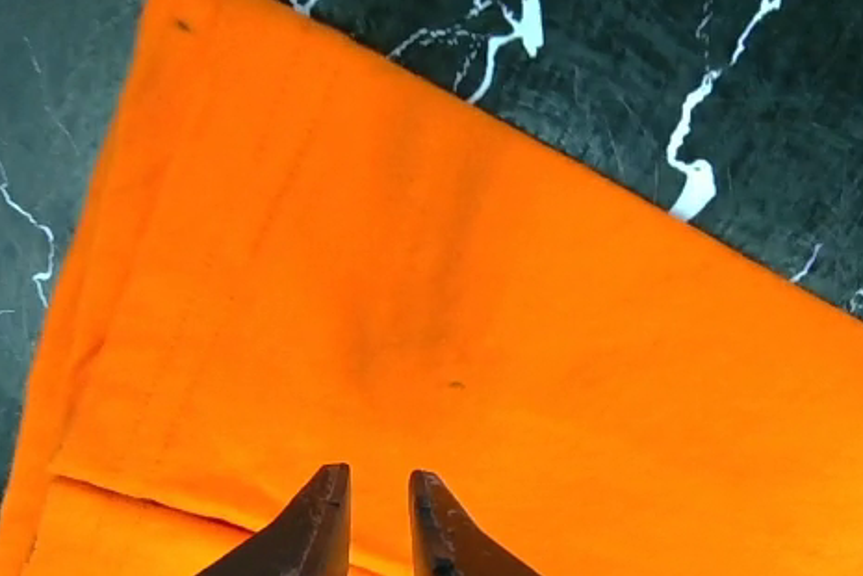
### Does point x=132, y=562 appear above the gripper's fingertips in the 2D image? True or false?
False.

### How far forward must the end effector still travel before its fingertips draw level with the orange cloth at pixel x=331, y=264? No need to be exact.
The orange cloth at pixel x=331, y=264: 3 cm.

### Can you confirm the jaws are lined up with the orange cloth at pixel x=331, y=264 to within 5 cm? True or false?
true

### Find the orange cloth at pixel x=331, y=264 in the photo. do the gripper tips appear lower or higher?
In the photo, the gripper tips appear lower than the orange cloth at pixel x=331, y=264.

